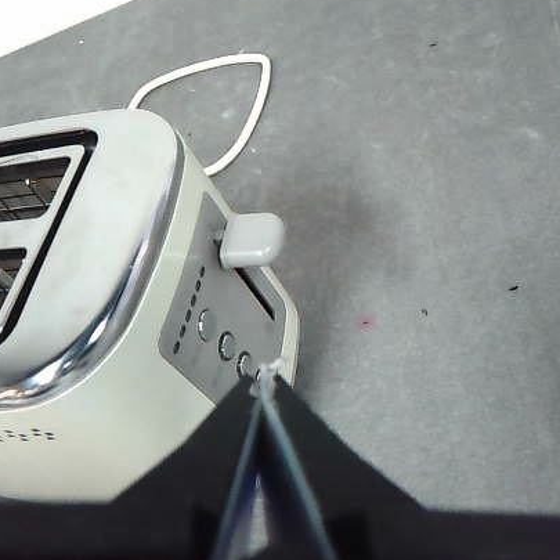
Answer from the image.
> If the arm must approach the toaster located at (47, 295) from the side without crossing over the button located at (226, 343) in the image, should it come from the left or right?
left
> Is the button located at (226, 343)'s center x pixel coordinate less than the toaster located at (47, 295)'s?
no
